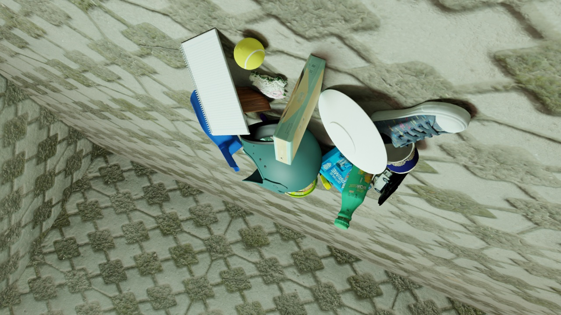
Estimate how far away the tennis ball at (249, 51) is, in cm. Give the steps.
Edge pixels: (249, 37), (249, 70)
Real size ~ 6.9 cm
Size in pixels = 70 - 37 = 33 px
Focal length ~ 400 px
Depth = focal length * real size / size in pixels = 400 * 6.9 / 33 = 83.6 cm
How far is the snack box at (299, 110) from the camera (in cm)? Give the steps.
Edge pixels: (320, 58), (277, 160)
Real size ~ 23.4 cm
Size in pixels = sqrt((320 - 277)**2 + (160 - 58)**2) = 111 px
Depth = focal length * real size / size in pixels = 400 * 23.4 / 111 = 84.3 cm
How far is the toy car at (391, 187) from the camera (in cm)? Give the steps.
Edge pixels: (408, 172), (378, 204)
Real size ~ 12.8 cm
Size in pixels = sqrt((408 - 378)**2 + (204 - 172)**2) = 44 px
Depth = focal length * real size / size in pixels = 400 * 12.8 / 44 = 116.4 cm
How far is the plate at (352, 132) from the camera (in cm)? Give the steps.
Edge pixels: (322, 91), (383, 171)
Real size ~ 23.2 cm
Size in pixels = sqrt((383 - 322)**2 + (171 - 91)**2) = 101 px
Depth = focal length * real size / size in pixels = 400 * 23.2 / 101 = 91.9 cm
